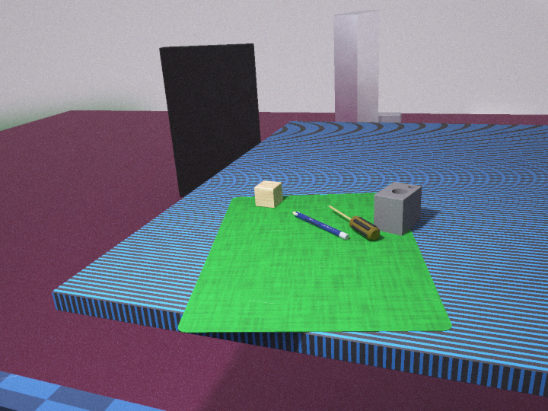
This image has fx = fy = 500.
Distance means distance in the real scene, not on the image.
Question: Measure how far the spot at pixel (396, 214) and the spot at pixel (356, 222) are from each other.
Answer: 5.7 cm.

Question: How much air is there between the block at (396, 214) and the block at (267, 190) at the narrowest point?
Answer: 17.8 cm.

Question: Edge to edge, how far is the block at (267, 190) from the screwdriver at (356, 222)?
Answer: 9.2 cm.

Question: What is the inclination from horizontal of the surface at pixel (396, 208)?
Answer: 90 deg.

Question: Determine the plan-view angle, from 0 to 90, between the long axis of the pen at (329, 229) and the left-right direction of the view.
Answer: 55 deg.

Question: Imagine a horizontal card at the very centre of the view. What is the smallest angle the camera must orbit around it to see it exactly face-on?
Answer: 68 deg.

